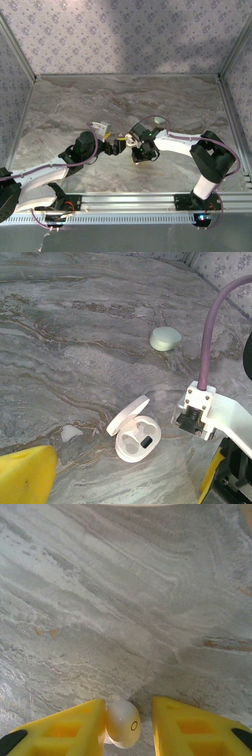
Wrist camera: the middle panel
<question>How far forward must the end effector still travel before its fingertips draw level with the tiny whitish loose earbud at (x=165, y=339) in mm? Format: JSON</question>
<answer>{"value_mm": 279}</answer>
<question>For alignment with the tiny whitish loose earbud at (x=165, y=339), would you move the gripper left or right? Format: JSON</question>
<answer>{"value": "right"}</answer>
